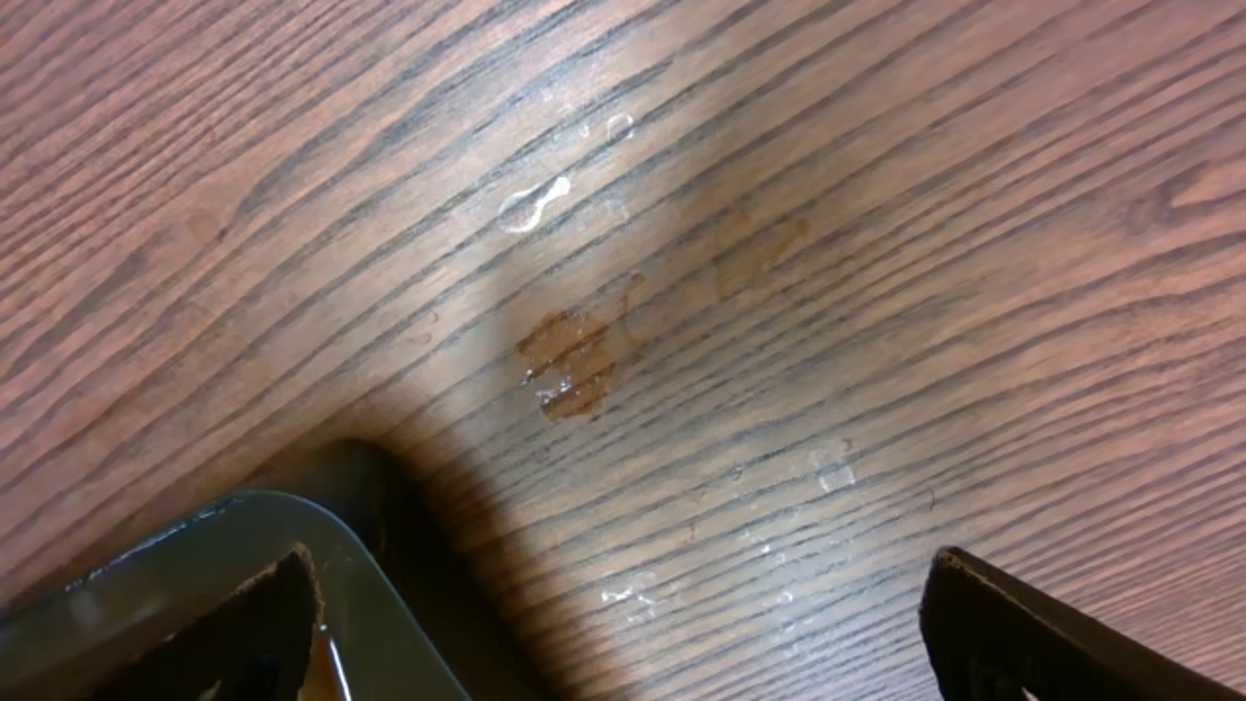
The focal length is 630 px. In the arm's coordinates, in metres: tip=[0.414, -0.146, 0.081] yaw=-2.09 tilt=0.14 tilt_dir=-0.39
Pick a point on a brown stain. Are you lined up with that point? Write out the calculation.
Brown stain: at (569, 367)
Spot straight below the gripper: (624, 386)
Offset right in the image ≈ -0.016 m
Offset up in the image ≈ 0.005 m
Image right, in the arm's axes = (cos(yaw), sin(yaw)) = (cos(-2.09), sin(-2.09)) = (-0.496, -0.868)
Image up, in the arm's axes = (-sin(yaw), cos(yaw)) = (0.868, -0.496)
Move = offset right × image right + offset up × image up = -0.016 × (-0.496, -0.868) + 0.005 × (0.868, -0.496) = (0.012, 0.011) m
New position = tip + move = (0.414, -0.146) + (0.012, 0.011) = (0.426, -0.135) m
Length of the move = √(0.012² + 0.011²) = 0.016 m
Lined up (within 0.02 m)? 0.016 < 0.02, so yes
